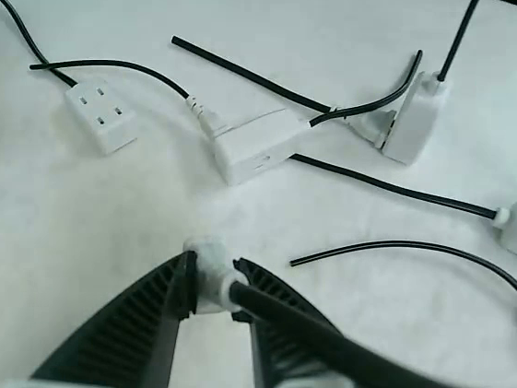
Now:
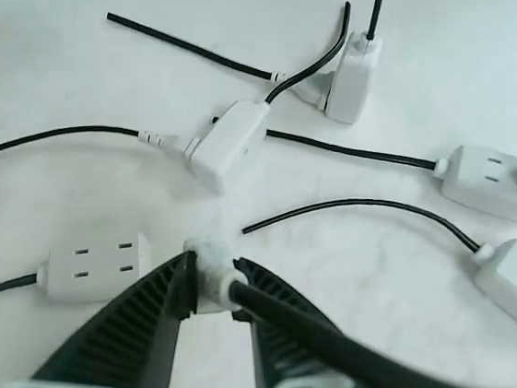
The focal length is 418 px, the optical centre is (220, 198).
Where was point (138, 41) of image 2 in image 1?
[199, 65]
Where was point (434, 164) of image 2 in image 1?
[495, 213]
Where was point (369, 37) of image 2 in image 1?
[440, 78]
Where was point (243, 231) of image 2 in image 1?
[291, 263]
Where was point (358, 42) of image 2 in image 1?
[427, 83]
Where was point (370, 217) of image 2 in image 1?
[425, 261]
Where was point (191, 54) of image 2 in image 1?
[249, 82]
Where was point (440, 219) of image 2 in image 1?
[499, 270]
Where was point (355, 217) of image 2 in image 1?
[408, 260]
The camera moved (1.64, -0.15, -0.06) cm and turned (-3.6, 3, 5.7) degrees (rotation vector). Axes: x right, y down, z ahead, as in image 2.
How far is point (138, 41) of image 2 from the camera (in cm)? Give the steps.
Match in image 1: (199, 65)
Lens distortion: small
Without the rotation = (199, 65) rotated by (3.6, -3, -5.7) degrees = (161, 39)
Disparity in x = 161 - 138 = 23 px
Pixels from centre = 161 - 220 = -59 px
Depth = (focal length × move right - pixels from centre × move ahead) / disparity = (418 × 1.64 - (-59) × (-0.06)) / 23 = (685.52 - 3.54) / 23 = 681.98 / 23 = 29.7 cm
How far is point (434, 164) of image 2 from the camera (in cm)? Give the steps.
Match in image 1: (495, 213)
Lens distortion: small
Without the rotation = (495, 213) rotated by (3.6, -3, -5.7) degrees = (464, 161)
Disparity in x = 464 - 434 = 30 px
Pixels from centre = 464 - 220 = 244 px
Depth = (focal length × move right - pixels from centre × move ahead) / disparity = (418 × 1.64 - 244 × (-0.06)) / 30 = (685.52 - (-14.64)) / 30 = 700.16 / 30 = 23.3 cm
